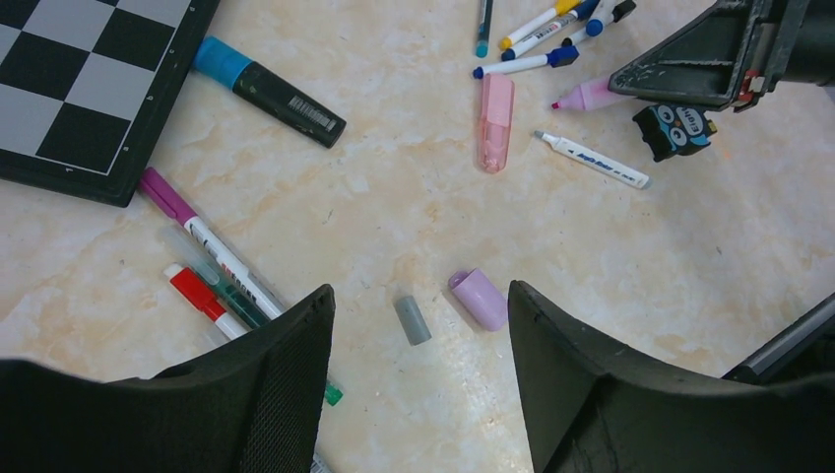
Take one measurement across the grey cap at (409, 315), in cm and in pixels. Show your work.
Real size: about 3.0 cm
Edges: (402, 297), (421, 342)
Apparent size = sqrt((421 - 402)^2 + (342 - 297)^2) = 49 px
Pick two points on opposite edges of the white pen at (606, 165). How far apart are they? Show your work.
Real size: about 11.1 cm
Edges: (534, 133), (650, 185)
Apparent size = sqrt((650 - 534)^2 + (185 - 133)^2) = 127 px
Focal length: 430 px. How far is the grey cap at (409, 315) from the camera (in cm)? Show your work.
Distance from the camera = focal length * real size / apparent size = 430 * 3.0 / 49 = 26.3 cm
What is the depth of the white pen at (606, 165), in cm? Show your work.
Distance from the camera = focal length * real size / apparent size = 430 * 11.1 / 127 = 37.6 cm
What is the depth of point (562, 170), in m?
0.349
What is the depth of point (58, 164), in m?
0.229
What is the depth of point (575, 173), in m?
0.351
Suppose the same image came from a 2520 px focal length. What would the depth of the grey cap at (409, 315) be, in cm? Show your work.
Distance from the camera = focal length * real size / apparent size = 2520 * 3.0 / 49 = 154.3 cm
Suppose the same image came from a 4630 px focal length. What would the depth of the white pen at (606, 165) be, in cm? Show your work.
Distance from the camera = focal length * real size / apparent size = 4630 * 11.1 / 127 = 404.7 cm
